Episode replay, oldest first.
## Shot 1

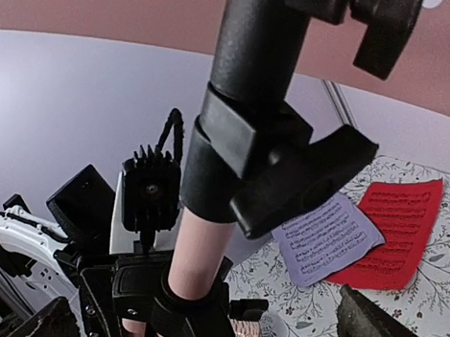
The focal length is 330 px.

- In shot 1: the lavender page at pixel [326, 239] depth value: 0.70 meters
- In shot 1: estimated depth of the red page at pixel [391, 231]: 0.60 meters
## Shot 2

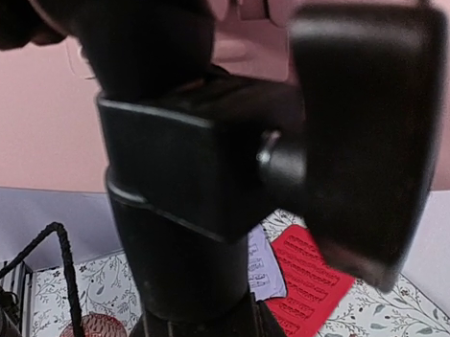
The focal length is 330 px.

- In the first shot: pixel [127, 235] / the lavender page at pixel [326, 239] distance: 0.57 meters
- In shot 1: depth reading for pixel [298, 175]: 0.07 meters
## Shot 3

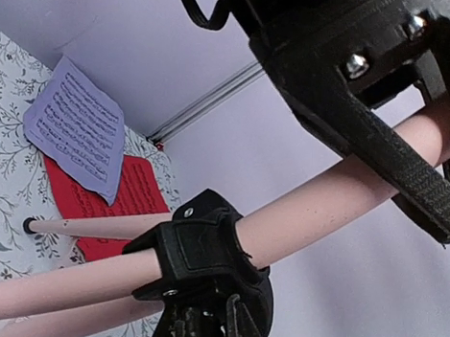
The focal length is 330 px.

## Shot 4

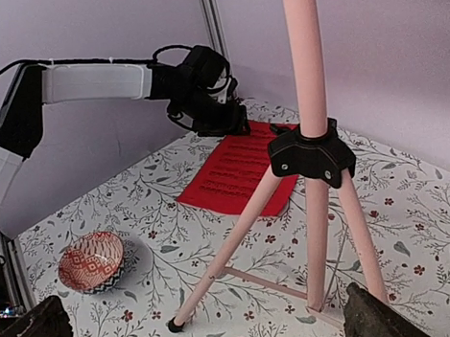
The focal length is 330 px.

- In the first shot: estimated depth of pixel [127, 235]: 0.22 meters
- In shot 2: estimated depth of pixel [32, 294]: 0.58 meters
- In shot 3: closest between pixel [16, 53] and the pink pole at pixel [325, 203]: the pink pole at pixel [325, 203]
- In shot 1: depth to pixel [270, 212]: 0.07 meters
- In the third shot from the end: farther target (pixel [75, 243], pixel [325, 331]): pixel [75, 243]
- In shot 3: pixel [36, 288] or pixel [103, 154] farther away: pixel [103, 154]
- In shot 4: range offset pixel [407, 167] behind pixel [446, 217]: 0.11 meters
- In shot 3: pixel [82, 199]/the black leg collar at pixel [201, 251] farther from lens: pixel [82, 199]
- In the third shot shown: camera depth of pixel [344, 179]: 0.09 meters
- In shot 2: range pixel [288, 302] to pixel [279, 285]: 0.04 meters
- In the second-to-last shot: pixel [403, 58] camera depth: 0.08 meters
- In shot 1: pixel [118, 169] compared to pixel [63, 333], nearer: pixel [63, 333]
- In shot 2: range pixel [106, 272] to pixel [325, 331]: 0.45 meters
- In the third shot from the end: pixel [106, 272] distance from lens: 0.64 meters
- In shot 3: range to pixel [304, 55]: 0.08 meters
